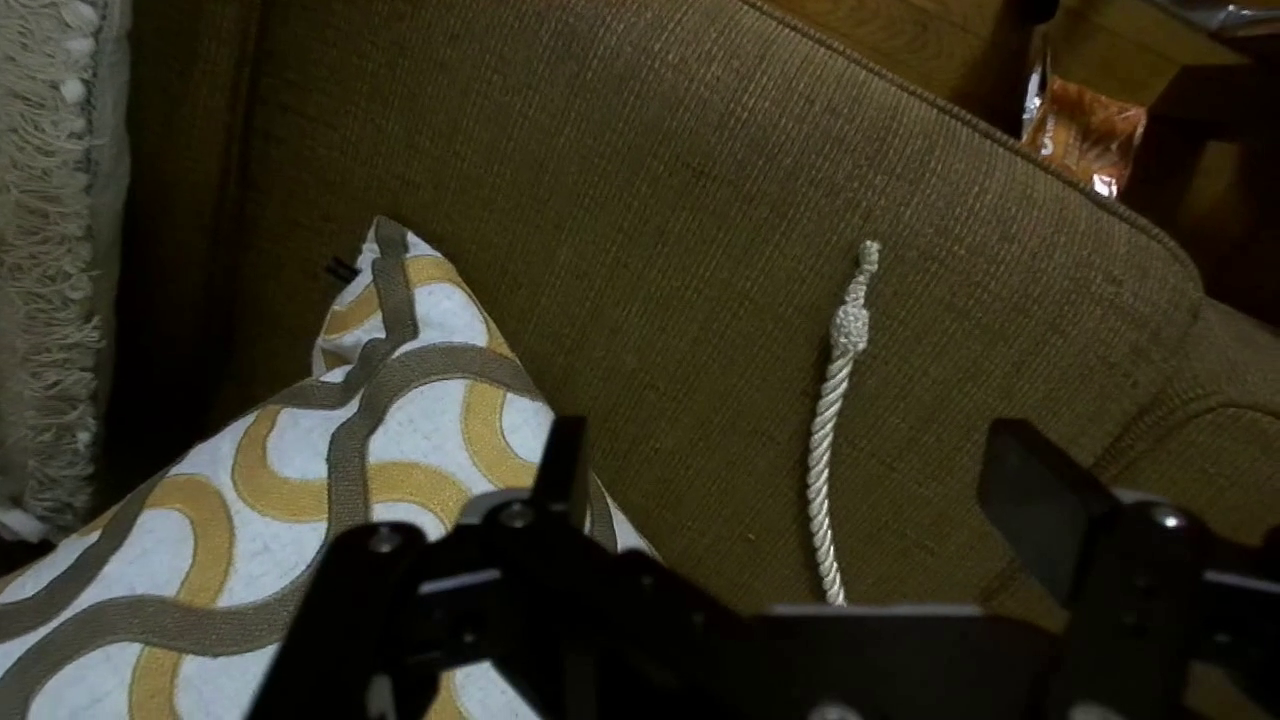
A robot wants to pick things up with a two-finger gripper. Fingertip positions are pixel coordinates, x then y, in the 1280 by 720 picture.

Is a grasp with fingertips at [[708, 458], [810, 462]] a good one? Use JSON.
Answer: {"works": false, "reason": "finger_hits_object"}

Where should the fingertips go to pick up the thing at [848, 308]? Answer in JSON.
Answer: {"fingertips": [[790, 430], [855, 436]]}

